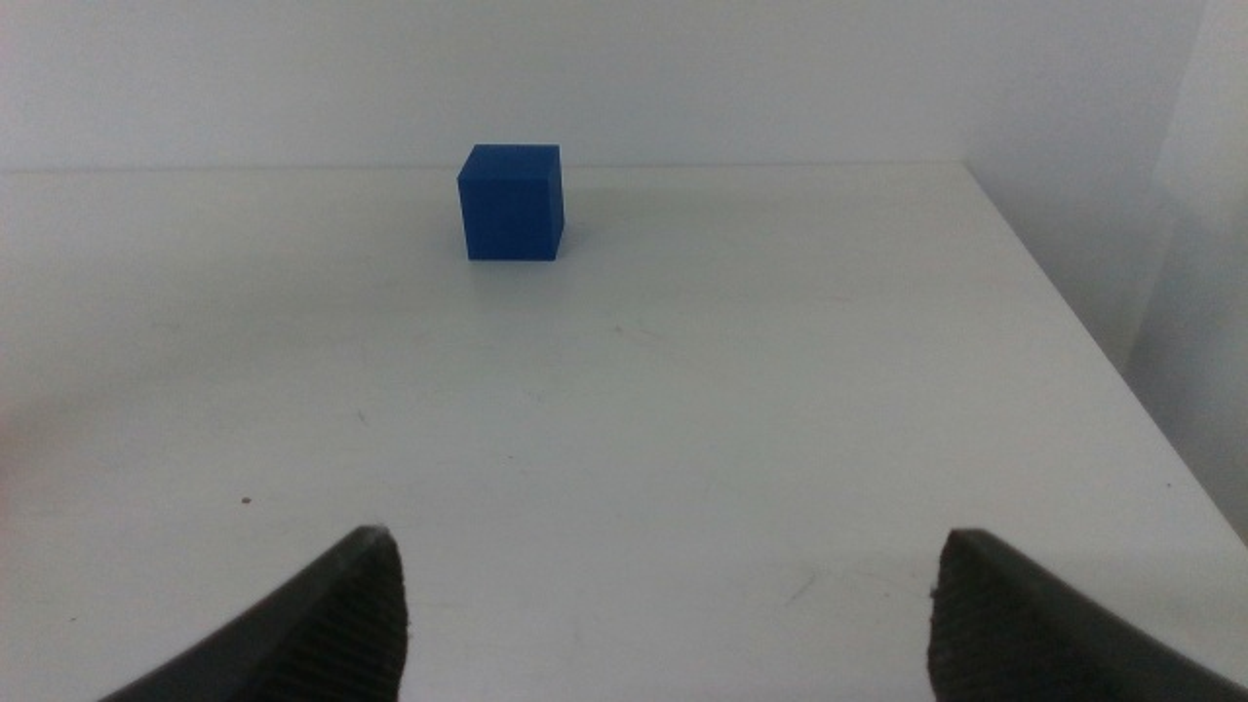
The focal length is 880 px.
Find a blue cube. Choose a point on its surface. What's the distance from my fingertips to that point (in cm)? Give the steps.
Where the fingertips would meet: at (673, 584), depth ≈ 11.9 cm
Blue cube: at (509, 176), depth ≈ 49.0 cm
Ahead = object depth - fingertip depth = 49.0 - 11.9 = 37.1 cm
Right of the fingertips ≈ -7.0 cm
Down from the fingertips ≈ -12.8 cm
Distance = sqrt(ahead^2 + right^2 + down^2) = sqrt(37.1^2 + (-7.0)^2 + (-12.8)^2) = 39.9 cm
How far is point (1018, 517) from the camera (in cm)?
33.4
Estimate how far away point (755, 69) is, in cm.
60.6
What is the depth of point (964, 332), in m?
0.45
